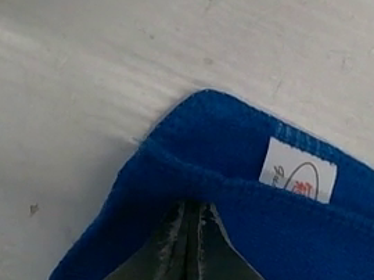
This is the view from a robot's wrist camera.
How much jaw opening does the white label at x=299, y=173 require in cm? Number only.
1.3
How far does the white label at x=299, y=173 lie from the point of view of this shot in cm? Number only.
16.6
